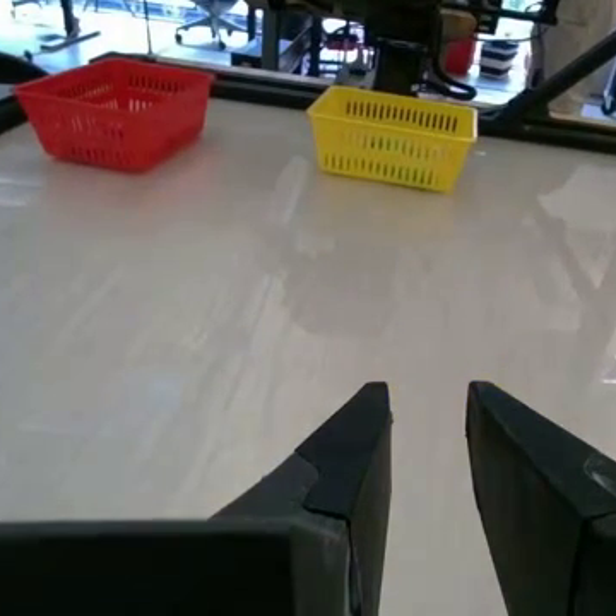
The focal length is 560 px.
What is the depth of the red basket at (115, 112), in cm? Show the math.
Actual size ~ 15.4 cm
Edge pixels: (20, 98), (201, 126)
Size in pixels = sqrt((201 - 20)**2 + (126 - 98)**2) = 183 px
Distance from the camera = focal length * actual size / size in pixels = 560 * 15.4 / 183 = 47.1 cm
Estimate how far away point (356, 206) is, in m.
0.473
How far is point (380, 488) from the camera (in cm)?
8.1
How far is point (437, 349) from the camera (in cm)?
32.0
